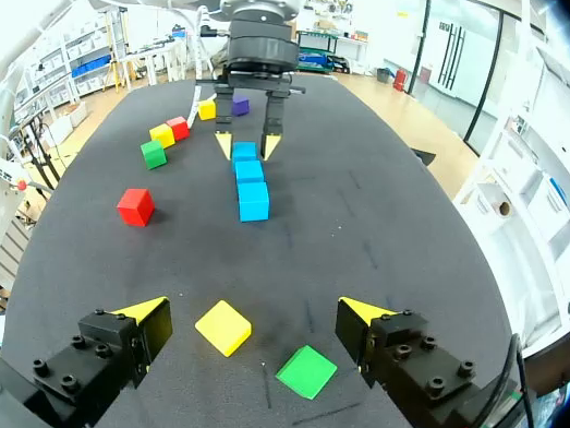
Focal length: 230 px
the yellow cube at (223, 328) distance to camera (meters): 0.14
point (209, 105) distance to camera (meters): 0.39
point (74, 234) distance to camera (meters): 0.20
